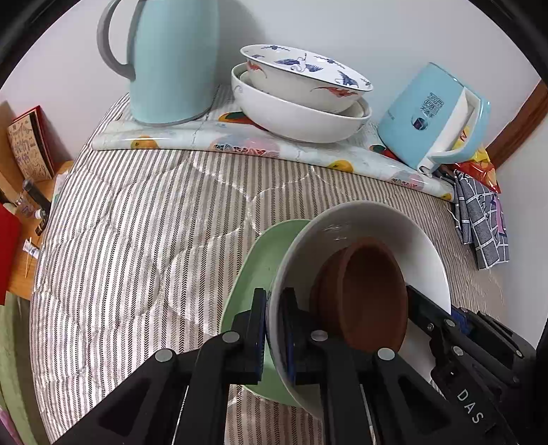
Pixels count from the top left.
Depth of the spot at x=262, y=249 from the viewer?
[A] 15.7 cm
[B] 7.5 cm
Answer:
A
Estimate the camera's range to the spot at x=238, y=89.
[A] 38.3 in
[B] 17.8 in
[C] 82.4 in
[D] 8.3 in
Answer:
D
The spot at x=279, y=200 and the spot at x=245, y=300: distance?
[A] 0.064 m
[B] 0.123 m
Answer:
B
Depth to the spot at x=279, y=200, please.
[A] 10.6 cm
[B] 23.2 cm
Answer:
B
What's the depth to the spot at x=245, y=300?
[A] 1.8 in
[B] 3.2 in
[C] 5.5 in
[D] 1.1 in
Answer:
C
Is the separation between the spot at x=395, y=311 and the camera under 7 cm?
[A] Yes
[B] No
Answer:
B
